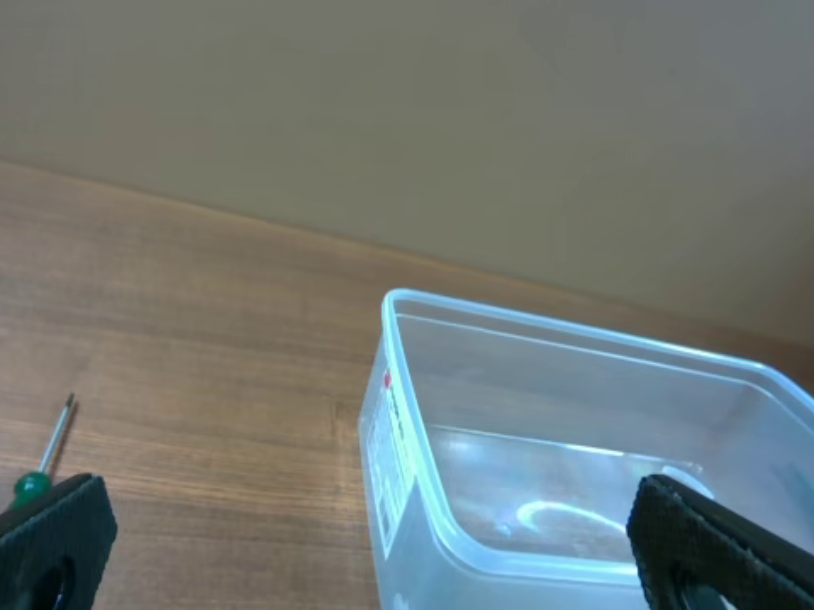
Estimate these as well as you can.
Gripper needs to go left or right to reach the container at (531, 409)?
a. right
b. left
a
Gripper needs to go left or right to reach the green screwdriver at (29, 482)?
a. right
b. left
b
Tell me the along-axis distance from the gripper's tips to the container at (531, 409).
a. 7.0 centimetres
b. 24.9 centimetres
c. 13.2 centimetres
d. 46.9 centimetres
b
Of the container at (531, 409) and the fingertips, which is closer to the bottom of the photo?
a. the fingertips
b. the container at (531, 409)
a
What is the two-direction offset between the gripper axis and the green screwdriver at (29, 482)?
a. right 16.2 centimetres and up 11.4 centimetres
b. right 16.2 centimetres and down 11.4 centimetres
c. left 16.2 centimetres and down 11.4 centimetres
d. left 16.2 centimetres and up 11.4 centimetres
c
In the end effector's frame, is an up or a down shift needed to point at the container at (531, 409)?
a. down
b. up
a
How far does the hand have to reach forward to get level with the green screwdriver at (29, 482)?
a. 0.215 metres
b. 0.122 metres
b
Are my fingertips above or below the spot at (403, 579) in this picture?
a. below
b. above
b
